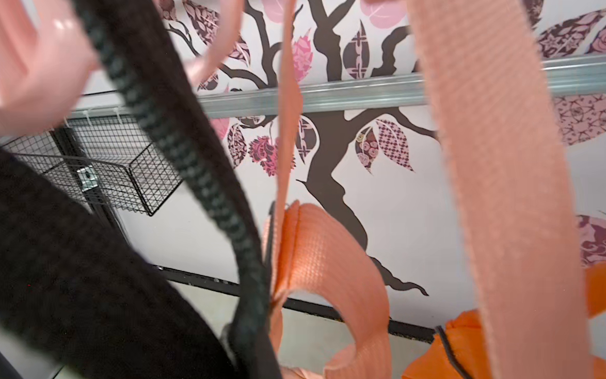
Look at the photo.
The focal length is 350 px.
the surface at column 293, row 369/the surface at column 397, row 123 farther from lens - the surface at column 397, row 123
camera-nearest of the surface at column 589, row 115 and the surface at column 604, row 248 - the surface at column 589, row 115
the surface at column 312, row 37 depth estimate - 0.456 m
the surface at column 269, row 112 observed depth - 0.508 m
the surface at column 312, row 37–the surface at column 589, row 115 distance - 0.326 m
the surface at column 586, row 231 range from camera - 0.531 m
